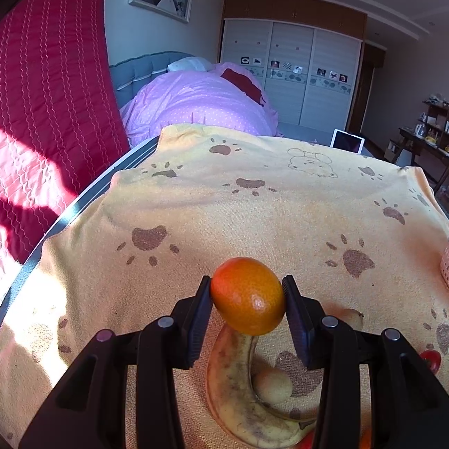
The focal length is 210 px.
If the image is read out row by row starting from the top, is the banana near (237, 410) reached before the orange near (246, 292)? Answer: no
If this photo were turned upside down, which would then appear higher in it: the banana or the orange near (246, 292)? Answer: the banana
